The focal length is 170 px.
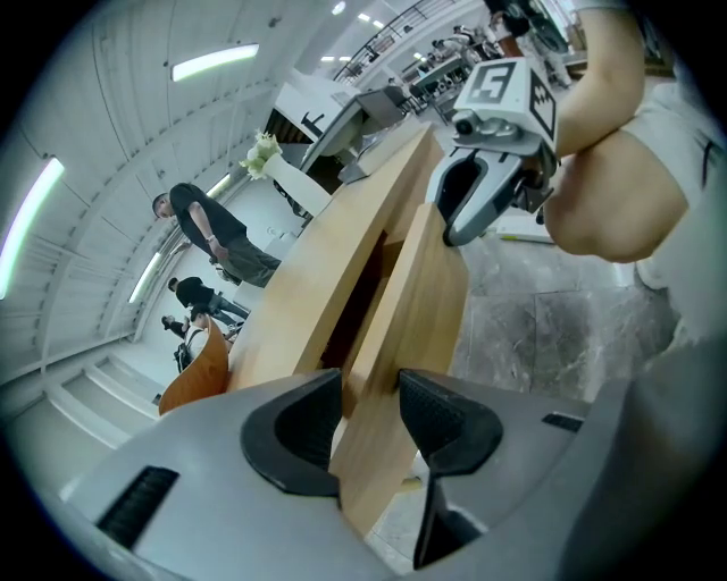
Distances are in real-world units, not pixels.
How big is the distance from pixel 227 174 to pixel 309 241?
4713mm

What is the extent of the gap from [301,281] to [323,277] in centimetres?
6.7

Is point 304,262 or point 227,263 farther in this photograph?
point 227,263

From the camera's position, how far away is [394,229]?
0.727 feet

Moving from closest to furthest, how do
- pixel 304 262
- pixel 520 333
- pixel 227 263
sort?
pixel 304 262
pixel 520 333
pixel 227 263

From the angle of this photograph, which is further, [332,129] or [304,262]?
[332,129]

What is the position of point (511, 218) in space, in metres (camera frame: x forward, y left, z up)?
(0.492, -0.527, 0.255)

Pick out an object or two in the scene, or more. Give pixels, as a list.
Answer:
- board [420,305]

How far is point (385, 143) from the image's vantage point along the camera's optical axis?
293mm

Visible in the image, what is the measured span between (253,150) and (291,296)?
19.67 inches

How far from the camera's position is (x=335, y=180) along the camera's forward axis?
140.4 centimetres

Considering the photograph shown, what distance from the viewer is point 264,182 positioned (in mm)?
4148

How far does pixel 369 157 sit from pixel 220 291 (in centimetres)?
485.3

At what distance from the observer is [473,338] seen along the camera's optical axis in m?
0.430

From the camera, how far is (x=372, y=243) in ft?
0.522

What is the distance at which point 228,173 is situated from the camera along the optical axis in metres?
2.886

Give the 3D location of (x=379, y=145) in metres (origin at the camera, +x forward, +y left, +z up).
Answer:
(0.294, -0.026, 0.295)

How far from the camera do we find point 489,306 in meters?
0.443
